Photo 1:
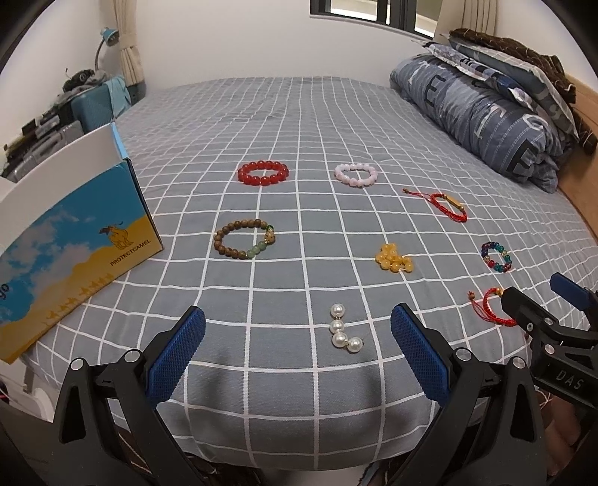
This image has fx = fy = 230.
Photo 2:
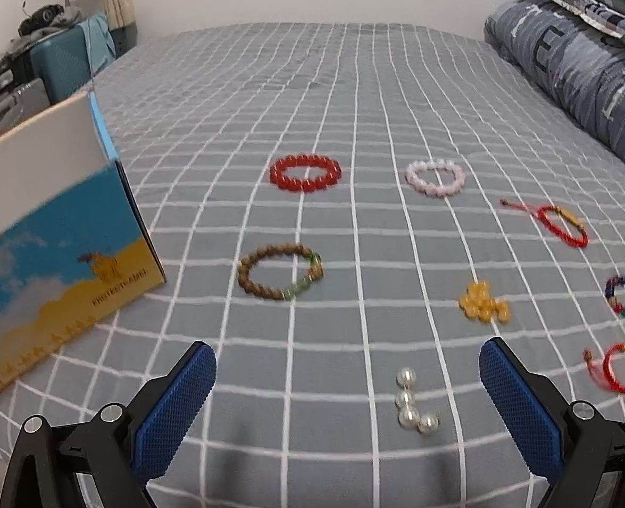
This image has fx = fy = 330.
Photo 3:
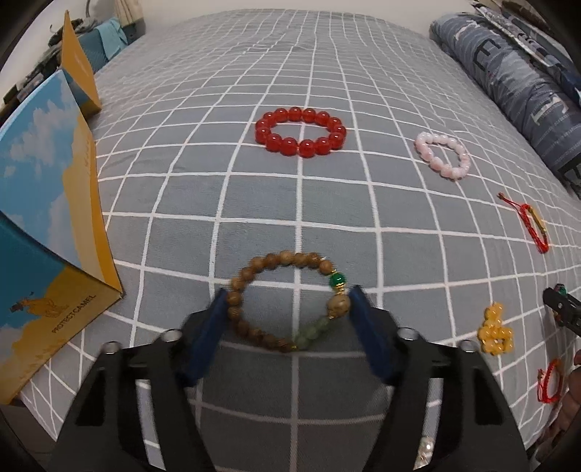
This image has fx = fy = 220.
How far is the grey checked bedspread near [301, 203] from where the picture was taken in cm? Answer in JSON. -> {"value_cm": 14.0}
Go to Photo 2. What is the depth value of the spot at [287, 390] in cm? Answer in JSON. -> {"value_cm": 18.8}
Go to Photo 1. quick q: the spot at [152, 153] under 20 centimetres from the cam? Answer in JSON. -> {"value": false}
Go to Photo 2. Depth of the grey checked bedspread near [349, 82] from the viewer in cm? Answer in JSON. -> {"value_cm": 64.7}
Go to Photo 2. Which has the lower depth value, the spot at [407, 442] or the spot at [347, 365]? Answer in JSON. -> {"value": "spot at [407, 442]"}
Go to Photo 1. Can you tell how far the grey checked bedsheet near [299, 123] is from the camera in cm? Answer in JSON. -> {"value_cm": 57.2}
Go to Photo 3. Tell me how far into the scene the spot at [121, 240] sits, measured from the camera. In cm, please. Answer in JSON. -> {"value_cm": 12.8}
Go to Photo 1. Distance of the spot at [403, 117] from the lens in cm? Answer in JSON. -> {"value_cm": 73.9}
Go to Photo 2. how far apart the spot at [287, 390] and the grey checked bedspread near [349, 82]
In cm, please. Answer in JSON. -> {"value_cm": 65.7}
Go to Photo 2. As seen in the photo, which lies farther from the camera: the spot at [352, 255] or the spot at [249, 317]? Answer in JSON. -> {"value": "spot at [352, 255]"}
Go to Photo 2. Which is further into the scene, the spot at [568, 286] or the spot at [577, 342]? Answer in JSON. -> {"value": "spot at [568, 286]"}
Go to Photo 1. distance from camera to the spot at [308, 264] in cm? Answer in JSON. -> {"value_cm": 22.5}
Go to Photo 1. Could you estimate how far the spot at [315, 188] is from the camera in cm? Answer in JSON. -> {"value_cm": 31.5}
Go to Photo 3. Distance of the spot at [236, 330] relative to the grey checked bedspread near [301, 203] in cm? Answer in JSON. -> {"value_cm": 8.5}
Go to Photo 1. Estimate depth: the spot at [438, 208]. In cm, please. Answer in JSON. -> {"value_cm": 30.4}
